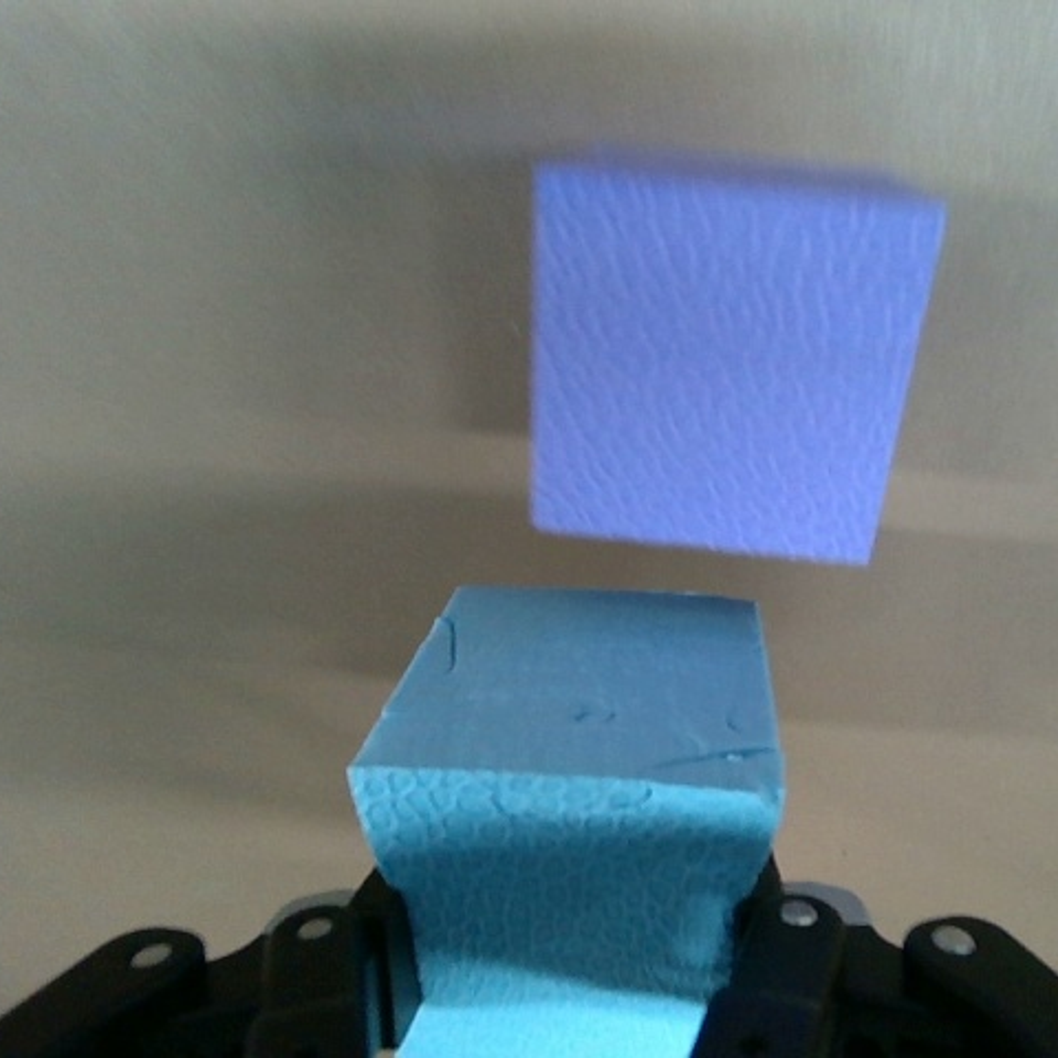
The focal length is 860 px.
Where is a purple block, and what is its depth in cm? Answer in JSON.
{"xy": [728, 309], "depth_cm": 13.2}
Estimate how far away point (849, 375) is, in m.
0.14
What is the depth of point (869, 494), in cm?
14.4
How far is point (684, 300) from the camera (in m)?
0.13
